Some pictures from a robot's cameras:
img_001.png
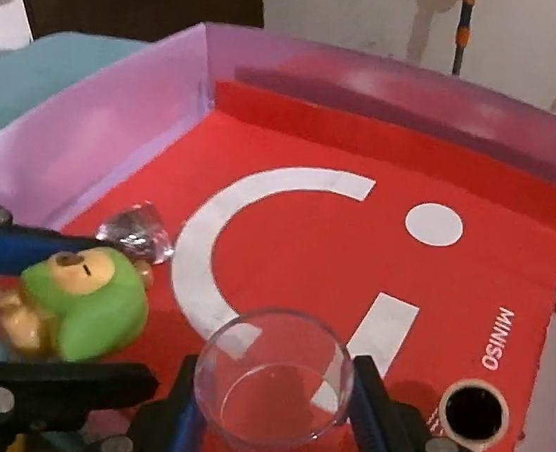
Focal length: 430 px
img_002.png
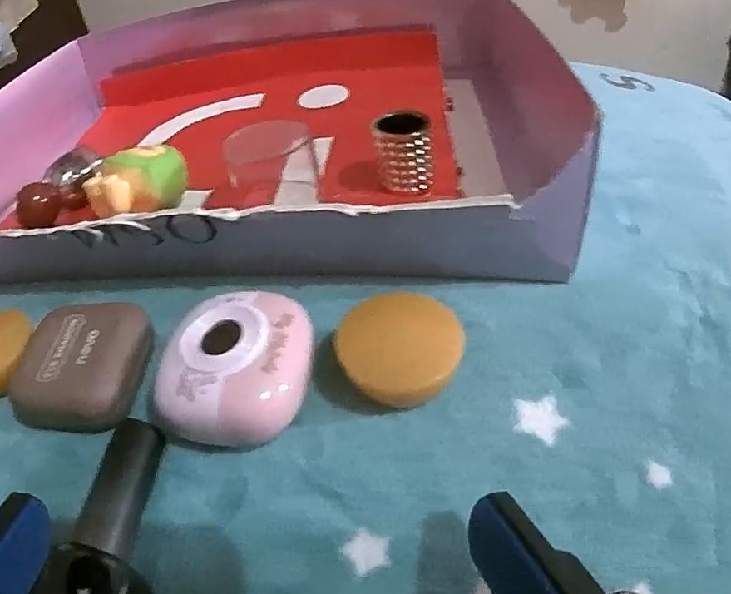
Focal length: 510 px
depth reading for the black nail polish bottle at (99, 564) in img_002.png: 9.6 cm
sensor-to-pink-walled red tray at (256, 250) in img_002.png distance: 17.6 cm
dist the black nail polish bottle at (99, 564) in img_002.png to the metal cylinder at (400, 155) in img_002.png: 18.1 cm
